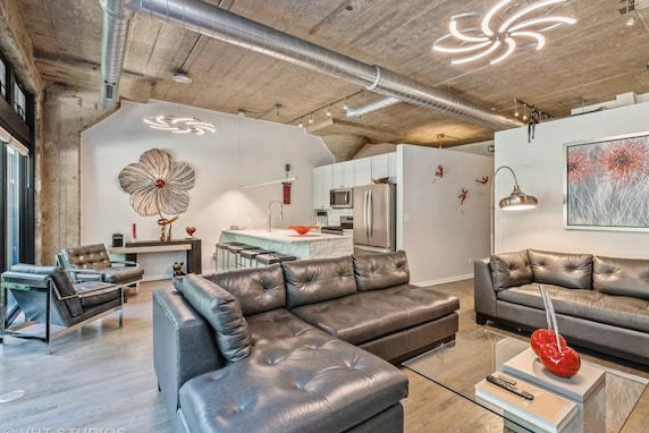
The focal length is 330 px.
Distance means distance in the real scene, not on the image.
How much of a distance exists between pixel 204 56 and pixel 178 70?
0.72 meters

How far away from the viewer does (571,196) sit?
426 centimetres

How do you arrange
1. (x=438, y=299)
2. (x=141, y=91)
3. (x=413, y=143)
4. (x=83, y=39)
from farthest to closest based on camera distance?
(x=413, y=143), (x=141, y=91), (x=83, y=39), (x=438, y=299)

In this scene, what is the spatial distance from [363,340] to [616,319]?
7.62 feet

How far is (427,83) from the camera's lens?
16.4 ft

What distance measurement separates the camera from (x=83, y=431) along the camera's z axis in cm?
208

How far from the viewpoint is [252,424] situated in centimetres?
136

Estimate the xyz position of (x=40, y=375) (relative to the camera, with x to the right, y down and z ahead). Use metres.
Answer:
(-2.35, 1.32, 2.74)

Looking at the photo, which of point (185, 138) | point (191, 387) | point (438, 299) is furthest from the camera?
point (185, 138)

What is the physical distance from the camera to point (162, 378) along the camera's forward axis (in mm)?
2229

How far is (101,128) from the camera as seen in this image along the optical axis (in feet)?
19.3

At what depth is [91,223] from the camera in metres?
5.83

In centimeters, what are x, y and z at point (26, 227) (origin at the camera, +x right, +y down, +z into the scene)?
(-436, 16, 485)

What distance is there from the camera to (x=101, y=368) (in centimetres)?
288

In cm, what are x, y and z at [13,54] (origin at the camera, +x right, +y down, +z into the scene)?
(-339, -176, 362)

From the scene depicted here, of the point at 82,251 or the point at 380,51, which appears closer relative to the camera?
the point at 380,51

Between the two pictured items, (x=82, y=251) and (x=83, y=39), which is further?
(x=82, y=251)

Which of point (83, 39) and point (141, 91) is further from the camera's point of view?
point (141, 91)

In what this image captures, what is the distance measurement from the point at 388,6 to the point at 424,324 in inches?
118

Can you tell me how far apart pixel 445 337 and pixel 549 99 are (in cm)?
470

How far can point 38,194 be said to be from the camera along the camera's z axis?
5.01m

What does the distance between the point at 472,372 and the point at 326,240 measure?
2708 mm

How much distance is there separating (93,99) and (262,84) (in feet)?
9.90
